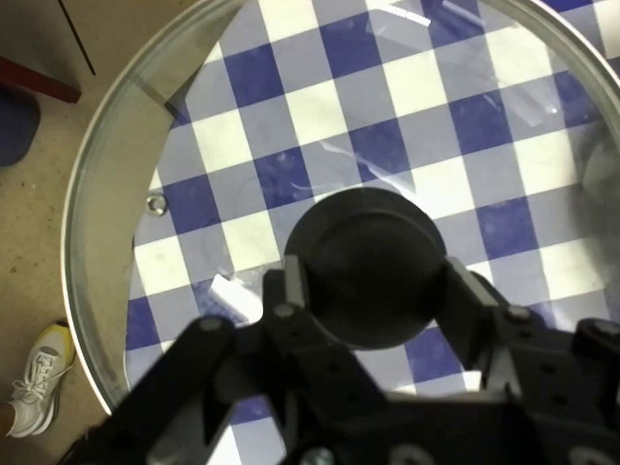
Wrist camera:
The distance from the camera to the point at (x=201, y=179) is forty centimetres.
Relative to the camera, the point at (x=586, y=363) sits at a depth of twelve centimetres.
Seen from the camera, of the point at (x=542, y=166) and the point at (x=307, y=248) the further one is the point at (x=542, y=166).
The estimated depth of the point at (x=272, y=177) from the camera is forty centimetres.
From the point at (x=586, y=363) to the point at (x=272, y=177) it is thirty centimetres.
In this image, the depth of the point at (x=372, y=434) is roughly eight centimetres.
